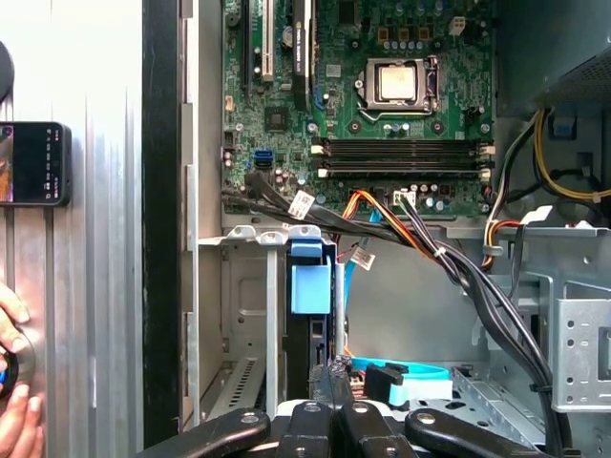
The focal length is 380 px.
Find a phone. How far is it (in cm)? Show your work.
Location: (34, 148)
Endpoints: (35, 122), (35, 205)
Apparent span = 205 - 122 = 83 px
Real span ≈ 7.8 cm
Depth = focal length × real span / apparent span = 380 × 7.8 / 83 = 35.7 cm
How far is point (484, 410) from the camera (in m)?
0.281
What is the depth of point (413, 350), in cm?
36.3
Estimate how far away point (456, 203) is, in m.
0.342
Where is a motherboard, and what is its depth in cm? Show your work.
Location: (353, 94)
Endpoints: (224, 109), (492, 109)
Apparent span = 492 - 224 = 268 px
Real span ≈ 24.2 cm
Depth = focal length × real span / apparent span = 380 × 24.2 / 268 = 34.3 cm
